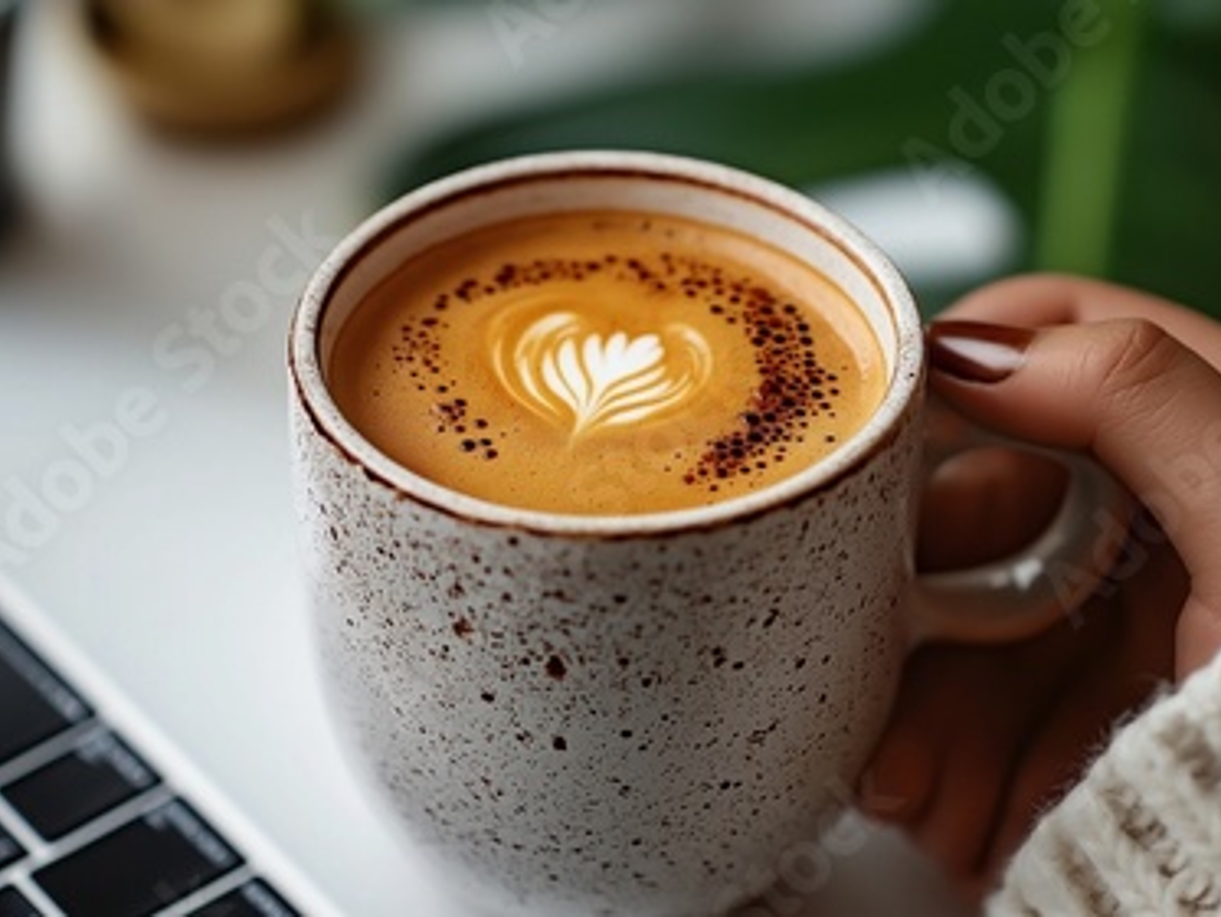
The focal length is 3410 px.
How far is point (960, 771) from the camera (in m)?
0.512
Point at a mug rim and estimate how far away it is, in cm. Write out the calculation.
Location: (630, 171)
Opposite edges: (289, 342), (918, 335)
Apparent size = √((918 − 289)² + (342 − 335)²) = 629 px
Physical size ≈ 8.5 cm
Depth = focal length × physical size / apparent size = 3410 × 8.5 / 629 = 46.1 cm
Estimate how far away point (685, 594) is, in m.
0.434
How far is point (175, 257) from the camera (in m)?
0.617
